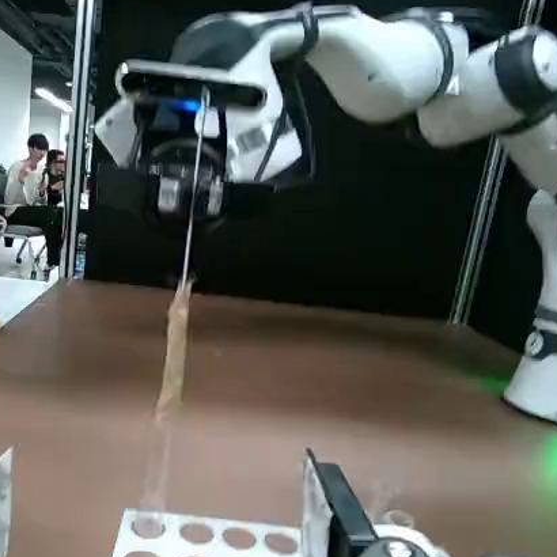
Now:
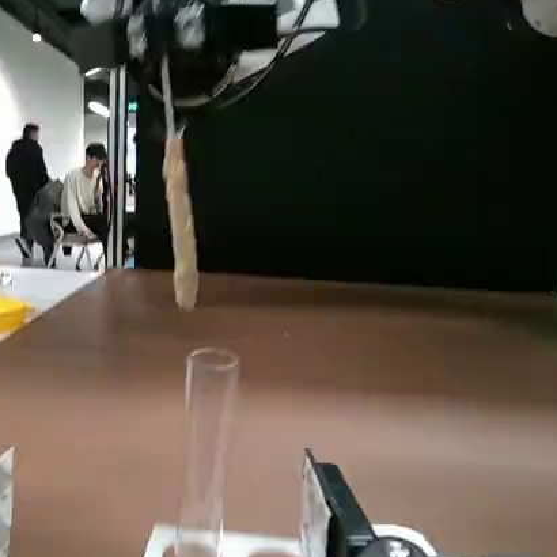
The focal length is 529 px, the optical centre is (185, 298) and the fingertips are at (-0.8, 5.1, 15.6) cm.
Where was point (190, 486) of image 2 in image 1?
[148, 489]
